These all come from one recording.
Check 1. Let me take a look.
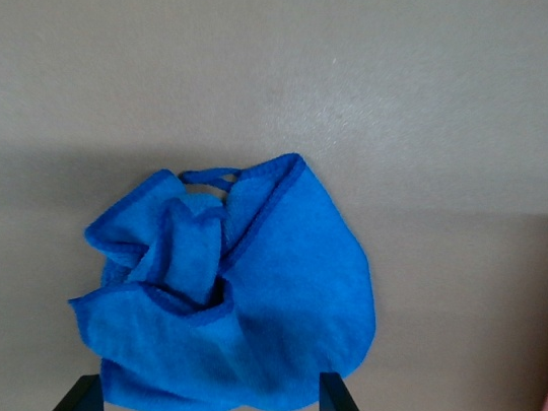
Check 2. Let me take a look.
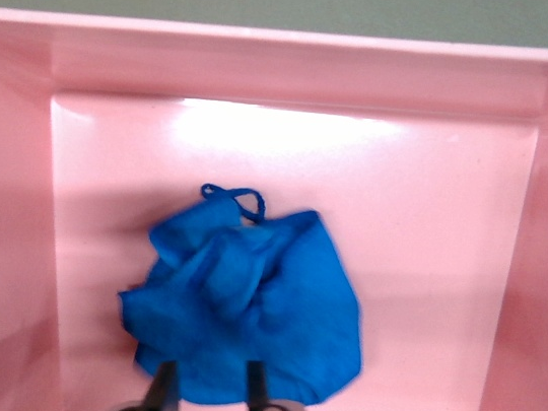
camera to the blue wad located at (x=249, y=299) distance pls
About 0.238 m
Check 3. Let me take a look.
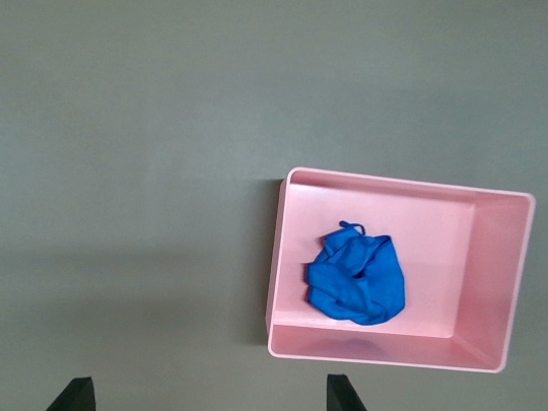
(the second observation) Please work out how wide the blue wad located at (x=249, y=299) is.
About 0.147 m
